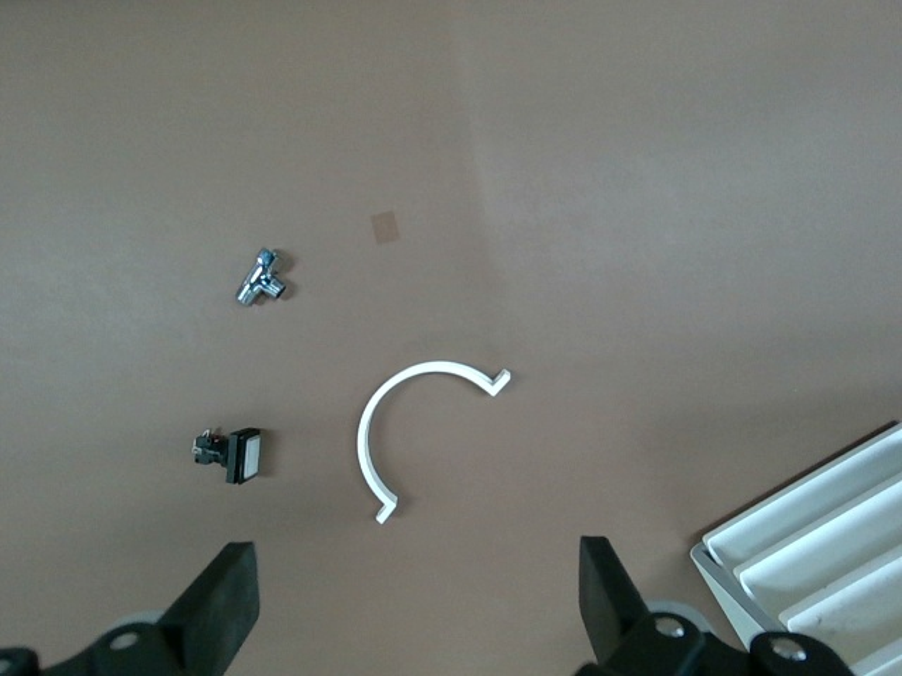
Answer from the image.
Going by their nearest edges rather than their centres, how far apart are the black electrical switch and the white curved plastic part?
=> 3.9 inches
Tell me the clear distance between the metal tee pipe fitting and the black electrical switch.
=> 4.8 inches
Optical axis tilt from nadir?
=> 2°
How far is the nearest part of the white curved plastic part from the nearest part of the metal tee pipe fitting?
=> 5.3 inches
